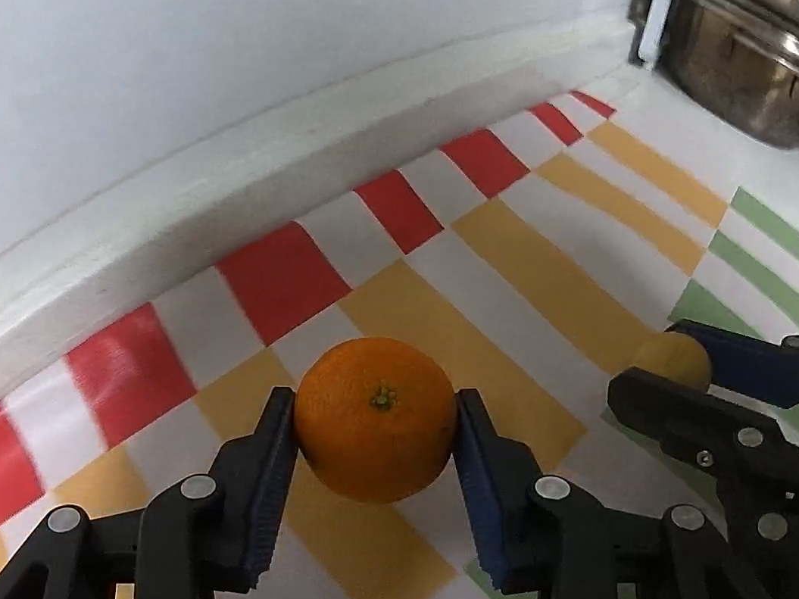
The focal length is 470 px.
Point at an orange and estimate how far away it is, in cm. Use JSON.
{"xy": [376, 419], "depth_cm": 10.1}
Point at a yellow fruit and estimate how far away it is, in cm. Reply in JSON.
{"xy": [672, 359], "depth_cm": 12.2}
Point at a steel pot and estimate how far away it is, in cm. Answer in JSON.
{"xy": [751, 86], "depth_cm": 29.6}
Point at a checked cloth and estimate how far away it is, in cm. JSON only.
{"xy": [532, 260], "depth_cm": 21.1}
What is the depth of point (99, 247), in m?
0.153
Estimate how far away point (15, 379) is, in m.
0.139
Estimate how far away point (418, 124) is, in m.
0.230
